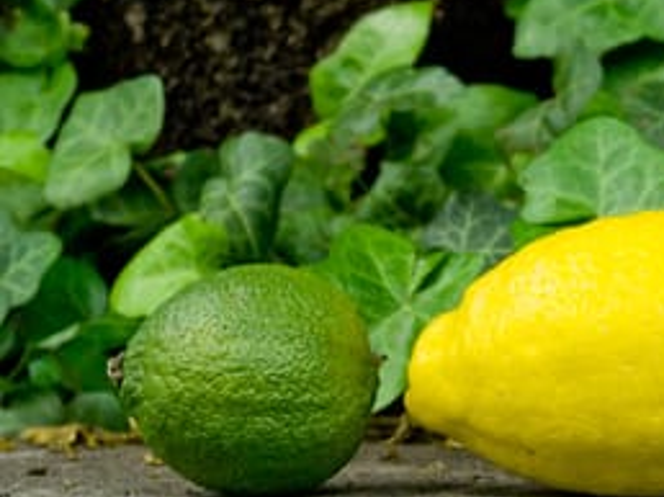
Would a 8 cm slot accommodate the green lime at 253,382 widthwise?
yes
What is the depth value of the green lime at 253,382?
It's roughly 60.8 cm from the lens.
